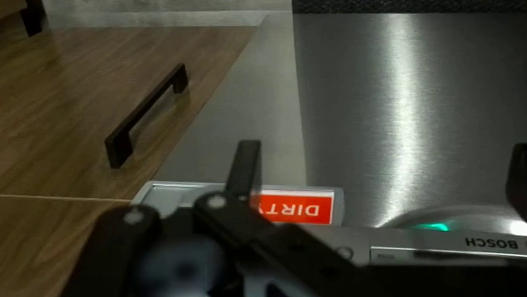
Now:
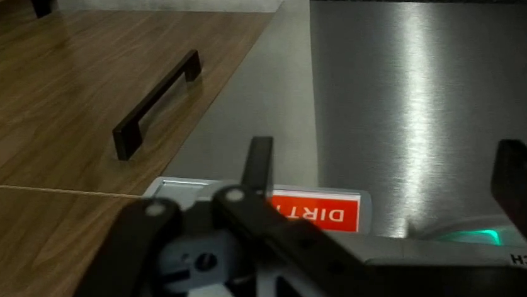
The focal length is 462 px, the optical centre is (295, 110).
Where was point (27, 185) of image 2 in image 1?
[25, 193]
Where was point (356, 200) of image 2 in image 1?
[330, 196]
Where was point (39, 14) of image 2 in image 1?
[30, 32]
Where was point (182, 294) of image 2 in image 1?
on the gripper
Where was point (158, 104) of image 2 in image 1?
[148, 116]
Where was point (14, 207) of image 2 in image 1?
[13, 213]
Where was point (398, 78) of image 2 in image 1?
[374, 85]
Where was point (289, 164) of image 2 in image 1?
[276, 166]
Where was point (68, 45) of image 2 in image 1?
[60, 61]
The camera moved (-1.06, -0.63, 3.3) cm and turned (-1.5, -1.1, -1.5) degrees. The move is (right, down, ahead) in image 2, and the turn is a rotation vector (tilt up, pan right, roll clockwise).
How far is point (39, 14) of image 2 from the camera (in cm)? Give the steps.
Same point in image 1: (30, 32)
Lens distortion: small
Without the rotation = (30, 32) rotated by (1.5, 1.1, 1.5) degrees = (43, 14)
Shift in x = 43 - 39 = 4 px, too small to triangulate
Estimated depth ≈ 97.7 cm
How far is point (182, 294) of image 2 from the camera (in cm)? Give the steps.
Same point in image 1: it moves with the camera, so can't triangulate
Estimated depth ≈ 11.4 cm
